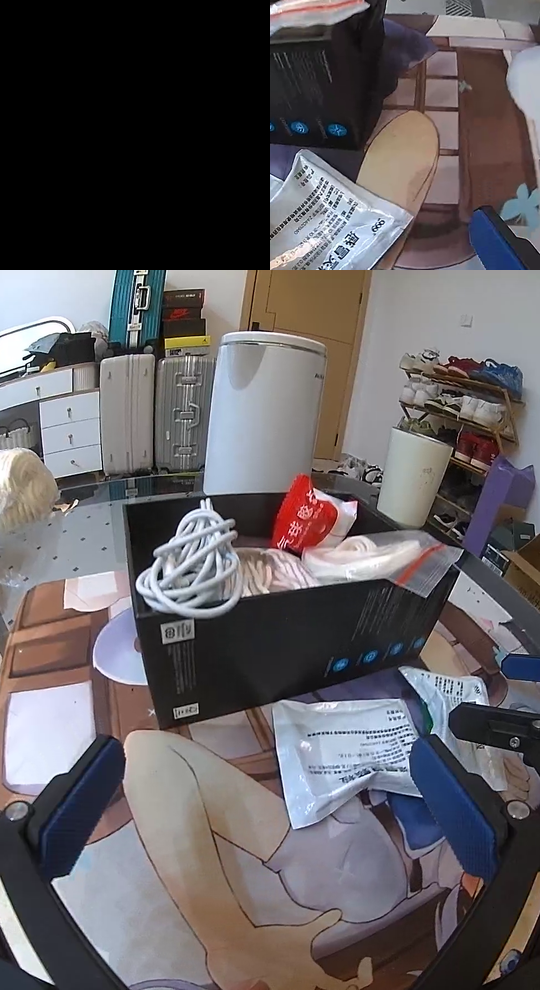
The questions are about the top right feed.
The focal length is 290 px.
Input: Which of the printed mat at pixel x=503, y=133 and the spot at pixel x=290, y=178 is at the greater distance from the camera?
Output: It would be the printed mat at pixel x=503, y=133.
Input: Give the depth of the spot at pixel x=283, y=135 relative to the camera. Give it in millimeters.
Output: 153 mm or so.
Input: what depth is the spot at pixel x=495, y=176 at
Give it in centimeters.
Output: Around 14.5 cm.
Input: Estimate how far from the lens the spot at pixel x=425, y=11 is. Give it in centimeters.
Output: 25.3 cm, roughly.
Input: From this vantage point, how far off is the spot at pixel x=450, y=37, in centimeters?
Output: The depth is 22.1 cm.
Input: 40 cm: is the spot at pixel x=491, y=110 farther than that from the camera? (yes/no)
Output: No
